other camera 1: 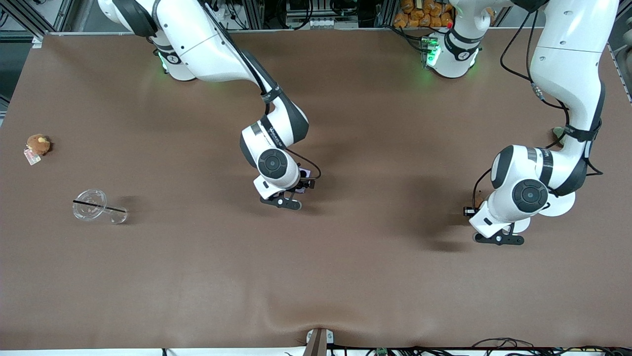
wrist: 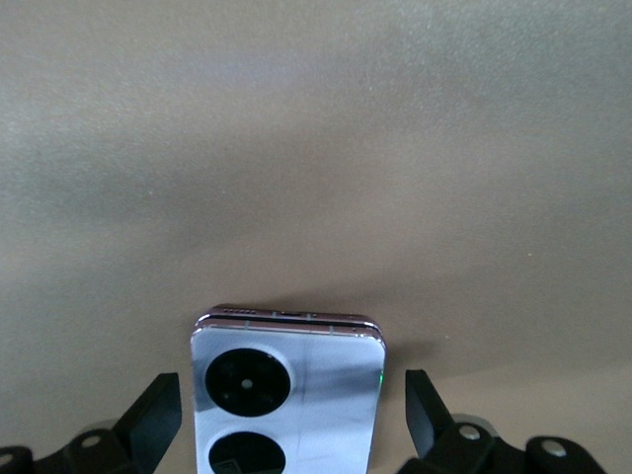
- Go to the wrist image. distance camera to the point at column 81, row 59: 125 millimetres.
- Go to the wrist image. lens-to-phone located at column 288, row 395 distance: 146 millimetres.
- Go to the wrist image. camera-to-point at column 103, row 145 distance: 134 millimetres.
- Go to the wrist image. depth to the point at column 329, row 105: 130 millimetres.
